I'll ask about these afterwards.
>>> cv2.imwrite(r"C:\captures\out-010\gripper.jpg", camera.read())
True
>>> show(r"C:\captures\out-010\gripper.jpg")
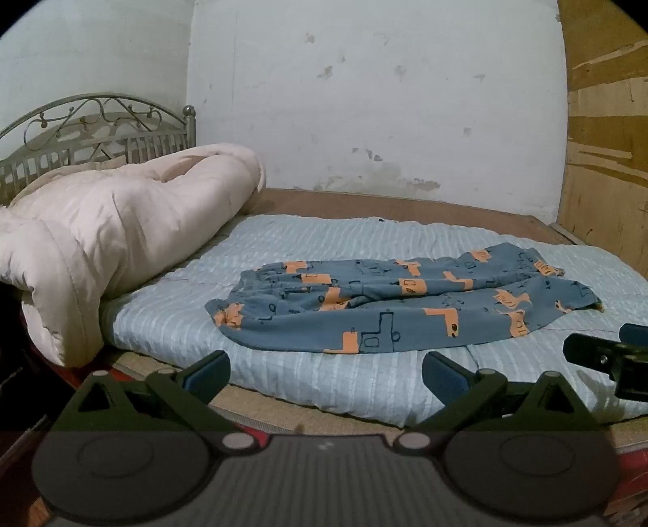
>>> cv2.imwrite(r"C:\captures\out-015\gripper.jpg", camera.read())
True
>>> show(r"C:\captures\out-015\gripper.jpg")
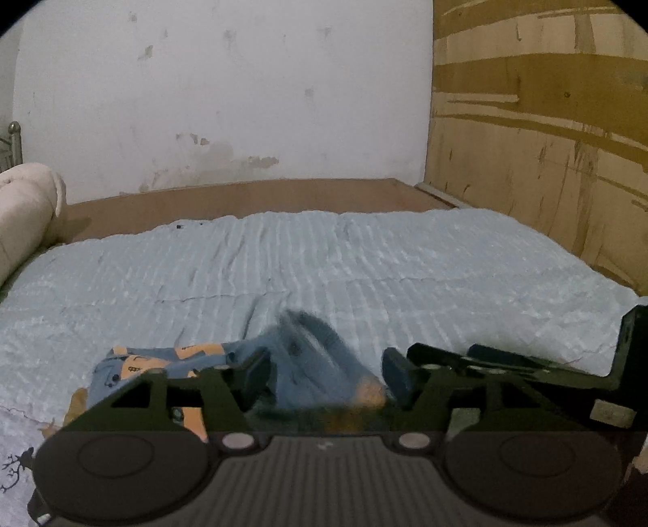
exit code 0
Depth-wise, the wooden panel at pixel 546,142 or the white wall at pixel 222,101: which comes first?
The wooden panel.

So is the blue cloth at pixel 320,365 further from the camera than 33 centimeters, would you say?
No.

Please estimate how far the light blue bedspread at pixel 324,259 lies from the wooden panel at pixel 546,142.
78 centimeters.

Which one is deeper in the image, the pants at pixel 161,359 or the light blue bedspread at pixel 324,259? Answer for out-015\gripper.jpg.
The light blue bedspread.

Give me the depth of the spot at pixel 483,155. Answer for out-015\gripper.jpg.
94 centimeters.

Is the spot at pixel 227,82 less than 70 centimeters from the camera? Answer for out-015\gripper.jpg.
No.

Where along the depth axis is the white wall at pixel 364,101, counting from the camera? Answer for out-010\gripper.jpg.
139 centimeters.

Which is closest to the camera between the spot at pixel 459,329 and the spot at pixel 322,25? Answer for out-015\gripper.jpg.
The spot at pixel 459,329.

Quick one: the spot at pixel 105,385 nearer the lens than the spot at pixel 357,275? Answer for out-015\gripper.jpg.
Yes.

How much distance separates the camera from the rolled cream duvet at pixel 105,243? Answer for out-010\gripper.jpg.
34 centimeters.

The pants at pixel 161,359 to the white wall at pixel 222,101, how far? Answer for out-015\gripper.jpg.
128 centimeters.

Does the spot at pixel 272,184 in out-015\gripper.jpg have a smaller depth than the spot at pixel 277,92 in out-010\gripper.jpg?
Yes.

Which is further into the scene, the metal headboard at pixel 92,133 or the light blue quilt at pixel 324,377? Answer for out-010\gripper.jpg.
The metal headboard.

